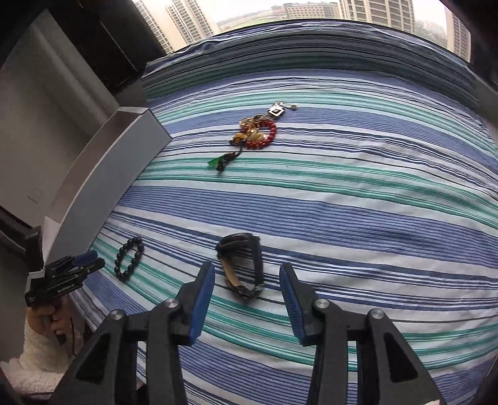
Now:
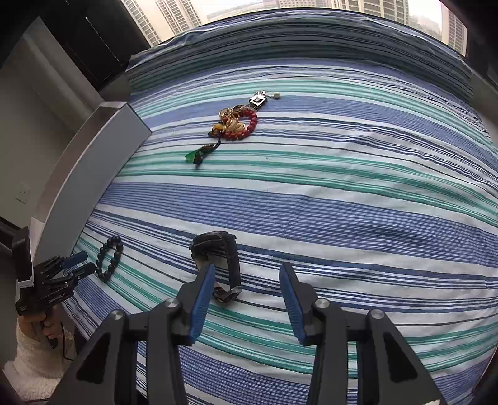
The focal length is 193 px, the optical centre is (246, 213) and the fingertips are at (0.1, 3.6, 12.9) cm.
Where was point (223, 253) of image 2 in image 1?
[248, 255]
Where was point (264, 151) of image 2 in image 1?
[284, 160]
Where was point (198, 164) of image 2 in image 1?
[220, 170]
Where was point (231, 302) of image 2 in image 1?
[254, 300]
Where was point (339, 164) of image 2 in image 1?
[352, 172]
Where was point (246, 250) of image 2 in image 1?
[268, 252]
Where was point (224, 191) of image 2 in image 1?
[247, 197]
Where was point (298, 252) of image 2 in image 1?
[317, 253]
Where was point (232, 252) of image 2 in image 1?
[257, 253]
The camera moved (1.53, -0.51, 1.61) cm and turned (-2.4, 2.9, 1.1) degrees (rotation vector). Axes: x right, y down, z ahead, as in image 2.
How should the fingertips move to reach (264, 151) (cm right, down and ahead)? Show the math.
Match in image 1: (284, 160)
Lens distortion: small
Without the rotation = (284, 160) rotated by (2.4, -2.9, -1.1) degrees = (273, 151)
Disparity in x = 273 - 264 = 9 px, too small to triangulate
Depth by eye ≈ 24.7 cm
Right of the camera ≈ 2.4 cm
Down from the camera ≈ -8.3 cm
Offset = (right, down, depth) - fingertips = (2.4, -8.3, 24.7) - (0.1, 3.6, 12.9) = (2.3, -11.9, 11.8) cm
Between the fingers? no
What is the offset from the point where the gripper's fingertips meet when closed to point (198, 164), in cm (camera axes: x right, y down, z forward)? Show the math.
Match in image 1: (220, 170)
Lens distortion: too large to triangulate
Depth by eye ≈ 26.8 cm
Right of the camera ≈ -7.0 cm
Down from the camera ≈ -7.2 cm
Offset = (right, down, depth) - fingertips = (-7.0, -7.2, 26.8) - (0.1, 3.6, 12.9) = (-7.1, -10.8, 13.9) cm
Between the fingers? no
